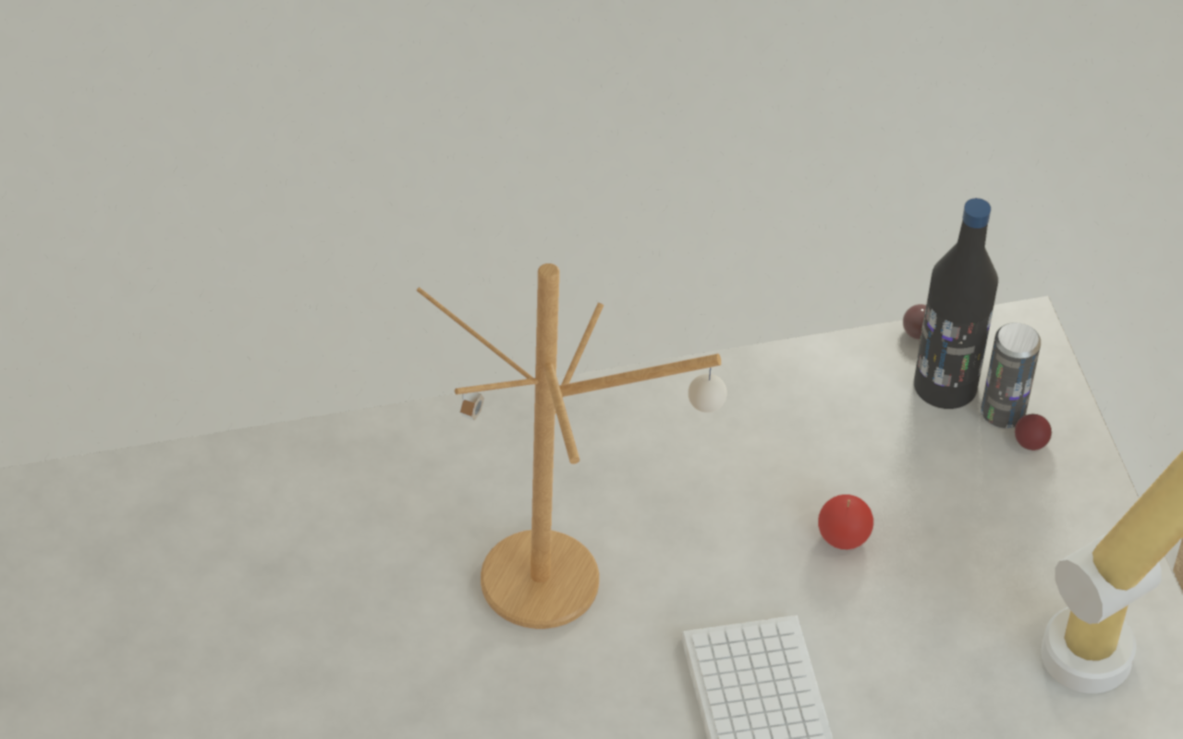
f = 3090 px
the bottle at (957, 315) distance to camera: 3.47m
less depth (the surface at (813, 675) vs the surface at (1176, 556)): the surface at (813, 675)
the surface at (182, 466)-to-surface at (567, 301) depth gap: 1.05m
the can at (1010, 374) depth value: 3.50m
depth at the ball at (1032, 431): 3.53m
